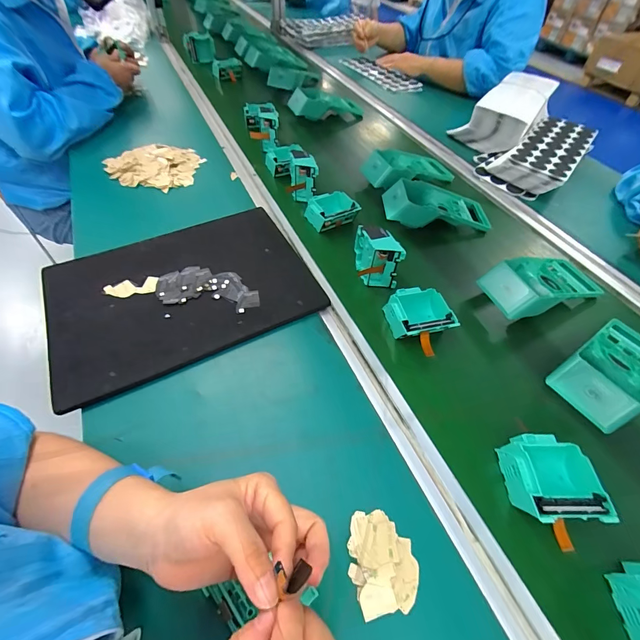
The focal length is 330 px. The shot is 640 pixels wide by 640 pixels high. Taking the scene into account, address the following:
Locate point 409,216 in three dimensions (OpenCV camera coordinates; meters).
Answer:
(0.154, -0.178, 0.571)

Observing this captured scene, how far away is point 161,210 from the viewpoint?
33.27 inches

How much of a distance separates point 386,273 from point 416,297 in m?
0.060

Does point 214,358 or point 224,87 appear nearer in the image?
point 214,358

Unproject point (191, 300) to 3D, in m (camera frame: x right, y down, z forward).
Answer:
(-0.176, -0.026, 0.456)

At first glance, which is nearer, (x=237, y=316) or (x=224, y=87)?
(x=237, y=316)

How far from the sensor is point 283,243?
0.536 m

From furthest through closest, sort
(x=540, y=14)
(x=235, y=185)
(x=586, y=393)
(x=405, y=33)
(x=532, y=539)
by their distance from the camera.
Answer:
(x=405, y=33) > (x=540, y=14) > (x=235, y=185) > (x=586, y=393) > (x=532, y=539)

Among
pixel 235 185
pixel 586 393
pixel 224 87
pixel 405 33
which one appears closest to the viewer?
pixel 586 393

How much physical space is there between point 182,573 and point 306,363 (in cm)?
23.4

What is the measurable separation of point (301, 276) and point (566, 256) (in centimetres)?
46.0

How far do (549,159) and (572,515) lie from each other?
66.6cm

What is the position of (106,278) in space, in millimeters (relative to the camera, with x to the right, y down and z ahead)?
(-304, -59, 476)

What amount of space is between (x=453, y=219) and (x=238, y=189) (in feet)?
1.403

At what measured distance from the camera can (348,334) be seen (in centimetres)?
44.6

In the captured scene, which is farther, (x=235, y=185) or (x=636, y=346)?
(x=235, y=185)

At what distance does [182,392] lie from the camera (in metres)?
0.388

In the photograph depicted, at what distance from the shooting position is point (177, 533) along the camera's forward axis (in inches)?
7.72

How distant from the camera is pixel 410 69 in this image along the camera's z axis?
3.449 ft

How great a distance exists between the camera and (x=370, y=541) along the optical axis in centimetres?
30.0

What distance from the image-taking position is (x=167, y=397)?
0.382 m

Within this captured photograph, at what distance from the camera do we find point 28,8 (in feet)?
2.203

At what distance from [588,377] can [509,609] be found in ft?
0.802
